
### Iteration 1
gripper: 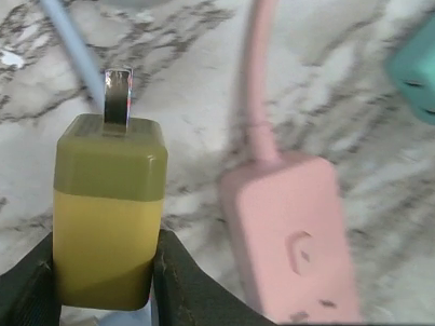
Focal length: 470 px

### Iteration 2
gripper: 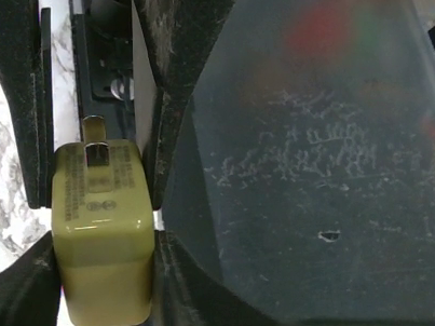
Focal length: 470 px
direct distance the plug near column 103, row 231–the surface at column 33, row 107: 0.04 m
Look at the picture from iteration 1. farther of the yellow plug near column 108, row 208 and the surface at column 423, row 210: the surface at column 423, row 210
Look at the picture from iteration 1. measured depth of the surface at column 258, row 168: 0.20 m
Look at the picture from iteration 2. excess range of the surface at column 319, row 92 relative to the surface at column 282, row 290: 0.13 m
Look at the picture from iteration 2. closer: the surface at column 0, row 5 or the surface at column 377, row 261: the surface at column 0, row 5
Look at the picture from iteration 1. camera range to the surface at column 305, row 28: 0.21 m
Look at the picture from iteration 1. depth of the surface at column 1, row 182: 0.18 m
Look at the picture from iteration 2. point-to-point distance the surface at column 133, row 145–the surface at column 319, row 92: 0.50 m
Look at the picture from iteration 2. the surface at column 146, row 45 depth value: 0.13 m
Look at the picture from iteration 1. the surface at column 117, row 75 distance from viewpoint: 0.11 m
